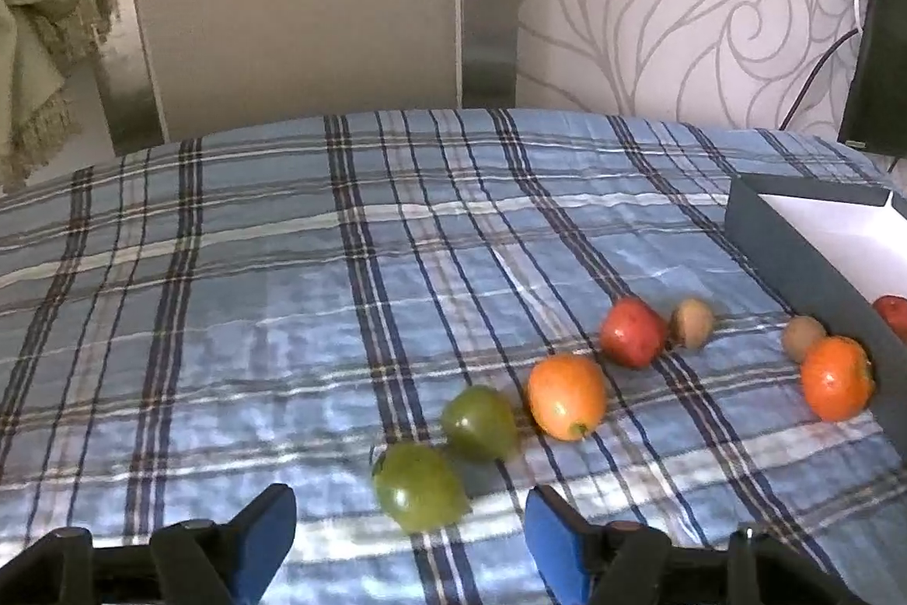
Question: To get to the red apple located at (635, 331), must the plaid cloth located at (160, 334) move right or left in the picture?
Answer: right

Question: Based on the photo, is the orange located at (566, 394) too wide to grip with fingers that open to 50 mm? Write 1 for yes and 0 for no.
Answer: 0

Question: Getting the plaid cloth located at (160, 334) to the orange located at (566, 394) means moving it which way on screen, right or left?
Answer: right

